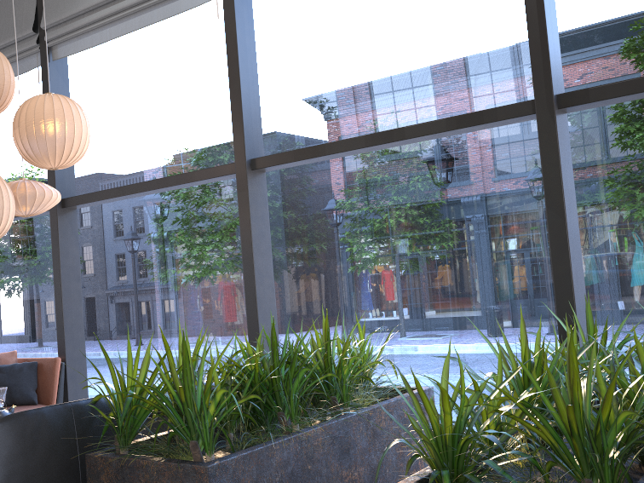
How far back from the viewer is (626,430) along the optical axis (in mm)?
2382

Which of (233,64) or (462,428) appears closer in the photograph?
(462,428)

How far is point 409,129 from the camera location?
4.39 meters

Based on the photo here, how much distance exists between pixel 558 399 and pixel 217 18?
3879 millimetres

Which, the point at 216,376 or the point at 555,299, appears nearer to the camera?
the point at 216,376

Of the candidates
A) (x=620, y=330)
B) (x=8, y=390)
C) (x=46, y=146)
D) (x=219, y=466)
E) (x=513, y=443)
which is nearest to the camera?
(x=513, y=443)

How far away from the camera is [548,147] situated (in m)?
3.87

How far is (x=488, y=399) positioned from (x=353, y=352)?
6.38 feet

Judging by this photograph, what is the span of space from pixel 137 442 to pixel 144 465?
0.17m

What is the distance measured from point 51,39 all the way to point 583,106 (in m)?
4.41

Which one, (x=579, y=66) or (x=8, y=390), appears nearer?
(x=8, y=390)

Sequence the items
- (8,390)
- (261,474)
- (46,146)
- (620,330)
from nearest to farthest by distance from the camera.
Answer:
(261,474), (620,330), (46,146), (8,390)

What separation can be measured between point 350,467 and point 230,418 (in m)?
0.65

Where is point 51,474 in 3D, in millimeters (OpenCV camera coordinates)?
(-1131, 976, 3156)

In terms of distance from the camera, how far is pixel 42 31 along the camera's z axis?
20.7 ft

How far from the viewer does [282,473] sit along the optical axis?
310cm

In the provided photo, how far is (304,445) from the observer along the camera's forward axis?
324 cm

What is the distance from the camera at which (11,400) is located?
19.3ft

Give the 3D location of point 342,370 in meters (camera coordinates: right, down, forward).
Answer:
(0.10, 0.63, 3.71)

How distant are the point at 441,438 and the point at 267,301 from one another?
2.89 metres

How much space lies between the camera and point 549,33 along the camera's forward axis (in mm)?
3897

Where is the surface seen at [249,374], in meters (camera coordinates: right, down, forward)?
(-0.33, 0.59, 3.39)

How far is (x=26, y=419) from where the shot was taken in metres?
3.14
